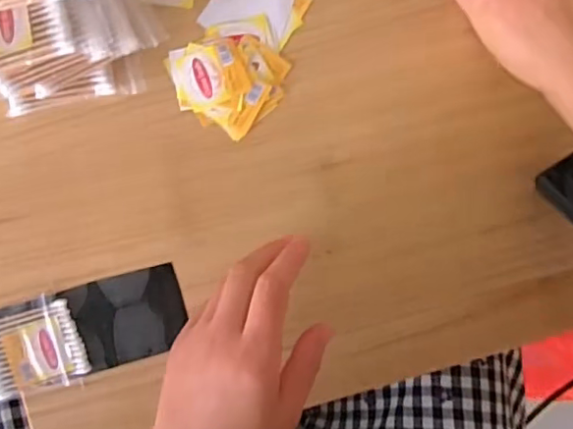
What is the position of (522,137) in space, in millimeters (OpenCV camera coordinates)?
(154, -53, 412)

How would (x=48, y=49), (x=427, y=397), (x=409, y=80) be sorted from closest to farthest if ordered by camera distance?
(x=48, y=49)
(x=409, y=80)
(x=427, y=397)

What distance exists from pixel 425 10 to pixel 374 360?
24.9 cm

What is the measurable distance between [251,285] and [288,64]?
158 mm

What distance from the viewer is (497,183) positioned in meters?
0.42

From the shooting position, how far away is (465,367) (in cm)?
45.7

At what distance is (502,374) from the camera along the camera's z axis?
0.48m

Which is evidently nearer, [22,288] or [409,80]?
[22,288]

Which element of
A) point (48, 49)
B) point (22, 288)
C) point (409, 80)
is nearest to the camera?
point (48, 49)

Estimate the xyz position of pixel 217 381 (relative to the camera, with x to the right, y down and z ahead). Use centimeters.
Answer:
(-3.8, 8.9, 30.3)

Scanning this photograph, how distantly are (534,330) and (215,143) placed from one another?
25.3cm

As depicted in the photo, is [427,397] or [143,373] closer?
[143,373]

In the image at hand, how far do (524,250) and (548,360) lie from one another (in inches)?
22.76

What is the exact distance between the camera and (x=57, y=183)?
0.37 metres

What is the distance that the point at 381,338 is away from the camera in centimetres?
43.2

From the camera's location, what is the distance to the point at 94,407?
1.257 ft

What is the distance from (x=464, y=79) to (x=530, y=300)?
15.9cm

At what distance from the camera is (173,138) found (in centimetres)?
37.7

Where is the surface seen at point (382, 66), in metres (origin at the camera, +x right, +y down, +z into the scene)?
(0.064, -0.103, 0.402)

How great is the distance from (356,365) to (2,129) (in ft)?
1.00

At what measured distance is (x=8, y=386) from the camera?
1.210 feet

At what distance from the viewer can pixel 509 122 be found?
41.1 centimetres

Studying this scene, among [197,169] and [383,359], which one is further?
[383,359]
